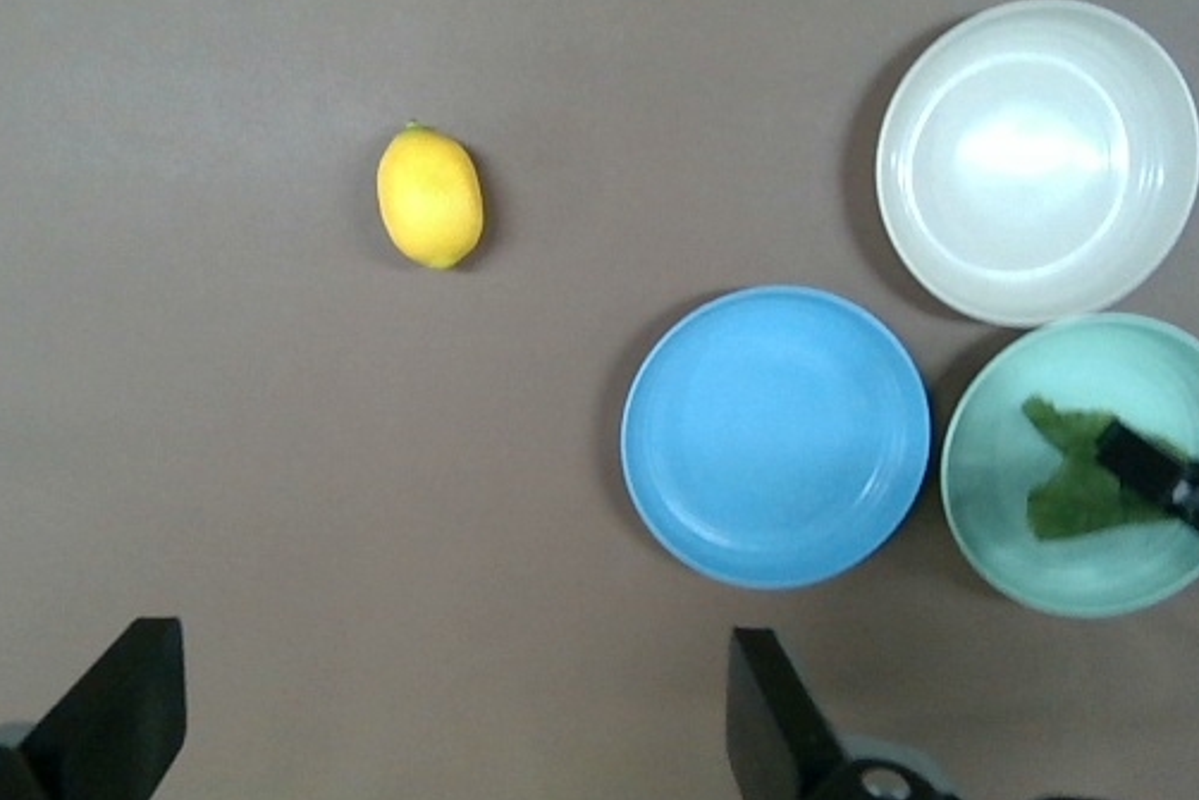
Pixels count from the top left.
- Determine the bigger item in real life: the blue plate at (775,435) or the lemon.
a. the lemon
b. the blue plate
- b.
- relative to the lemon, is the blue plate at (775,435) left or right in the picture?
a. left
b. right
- b.
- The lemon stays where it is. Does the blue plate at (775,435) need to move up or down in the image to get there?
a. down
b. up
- b.
